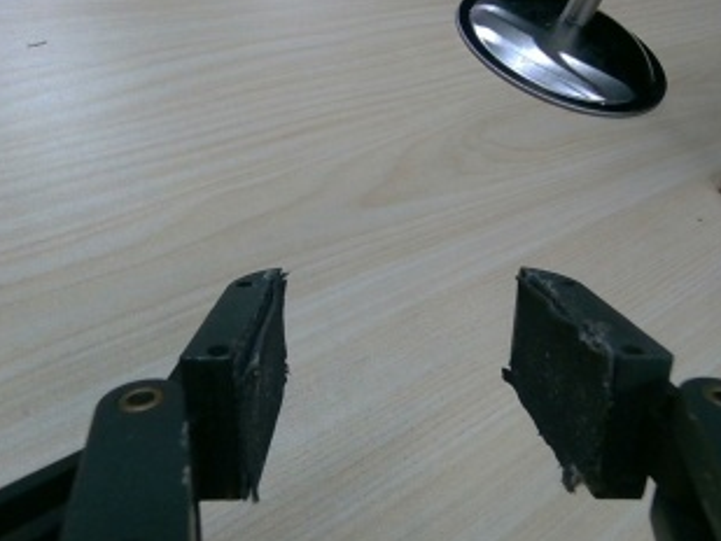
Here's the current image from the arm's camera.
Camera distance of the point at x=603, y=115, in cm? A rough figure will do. Roughly 32 cm.
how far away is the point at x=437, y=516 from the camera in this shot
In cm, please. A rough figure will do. Roughly 16 cm.
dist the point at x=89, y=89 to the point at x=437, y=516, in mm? Roughly 228 mm.
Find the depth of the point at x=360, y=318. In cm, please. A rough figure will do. Roughly 19 cm.
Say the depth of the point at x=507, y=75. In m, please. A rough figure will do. Roughly 0.31 m.
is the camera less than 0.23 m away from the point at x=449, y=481 Yes.
